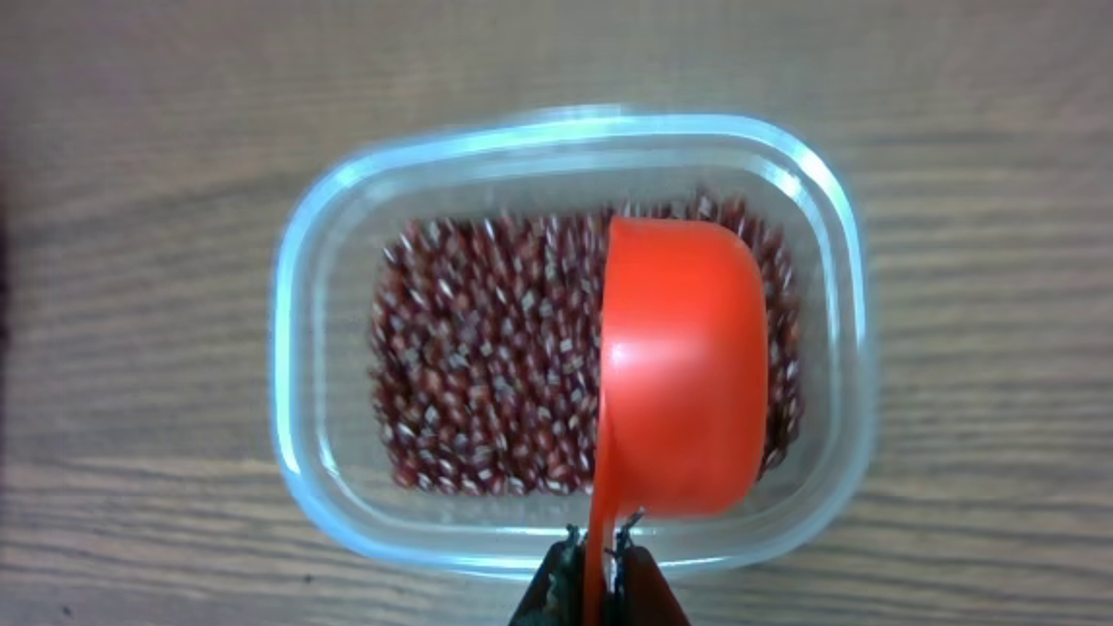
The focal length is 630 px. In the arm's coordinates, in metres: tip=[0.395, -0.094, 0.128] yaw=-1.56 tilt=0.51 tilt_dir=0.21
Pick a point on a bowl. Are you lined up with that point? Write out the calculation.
Bowl: pixel (588, 156)
Where the gripper would land: (657, 469)
Error right in the picture ≈ -0.015 m
Error up in the picture ≈ 0.091 m
Picture right, in the arm's axes = (cos(yaw), sin(yaw)) = (cos(-1.56), sin(-1.56)) = (0.011, -1.000)
Picture up, in the arm's axes = (-sin(yaw), cos(yaw)) = (1.000, 0.011)
Move = error right × picture right + error up × picture up = -0.015 × (0.011, -1.000) + 0.091 × (1.000, 0.011) = (0.091, 0.016) m
Target = tip + move = (0.395, -0.094) + (0.091, 0.016) = (0.486, -0.078) m
Distance to move = √(0.091² + 0.016²) = 0.092 m
Lined up (within 0.02 m)? 0.092 ≥ 0.02, so no
